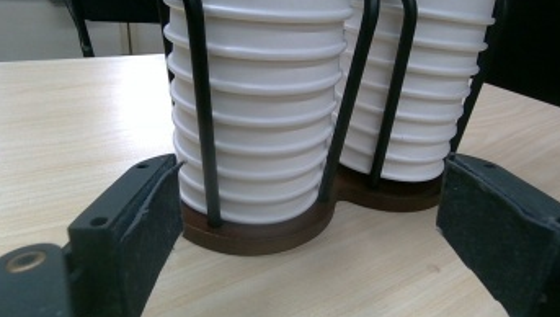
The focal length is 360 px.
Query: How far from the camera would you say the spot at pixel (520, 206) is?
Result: Somewhere near 0.075 meters.
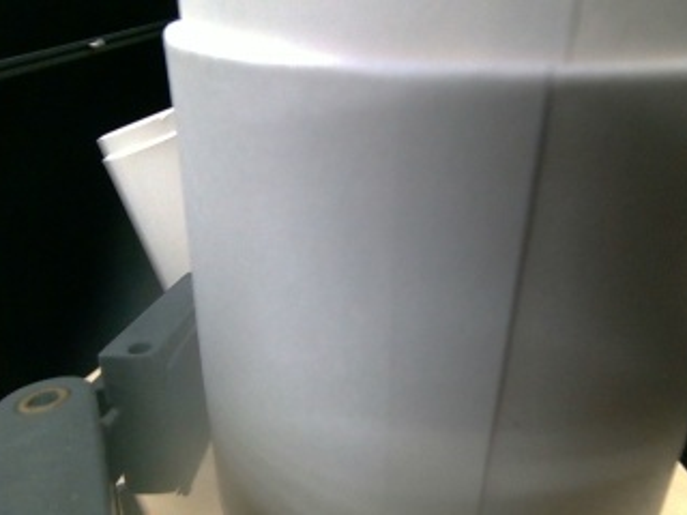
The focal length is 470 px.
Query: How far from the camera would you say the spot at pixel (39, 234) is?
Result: Somewhere near 1.130 meters.
